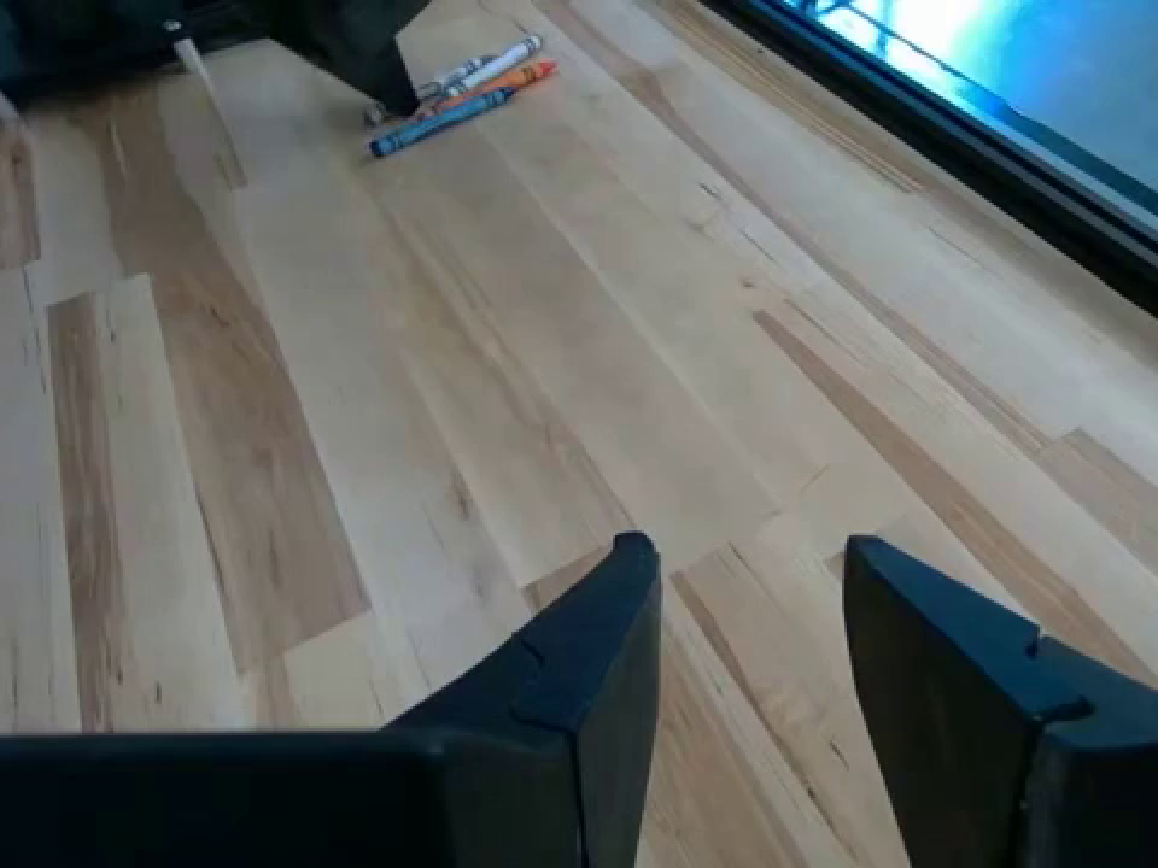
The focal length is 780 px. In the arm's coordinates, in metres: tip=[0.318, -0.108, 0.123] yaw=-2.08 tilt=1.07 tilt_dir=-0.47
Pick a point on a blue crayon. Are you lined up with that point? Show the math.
Blue crayon: at (411, 133)
Spot straight below the gripper: (758, 825)
Gap right in the picture ≈ -0.173 m
Gap up in the picture ≈ 0.343 m
Picture right, in the arm's axes = (cos(yaw), sin(yaw)) = (cos(-2.08), sin(-2.08)) = (-0.487, -0.873)
Picture up, in the arm's axes = (-sin(yaw), cos(yaw)) = (0.873, -0.487)
Move = gap right × picture right + gap up × picture up = -0.173 × (-0.487, -0.873) + 0.343 × (0.873, -0.487) = (0.384, -0.016) m
Goal = tip + move = (0.318, -0.108) + (0.384, -0.016) = (0.702, -0.124) m
Distance to move = √(0.384² + (-0.016)²) = 0.384 m
Lined up (within 0.02 m)? 0.384 ≥ 0.02, so no
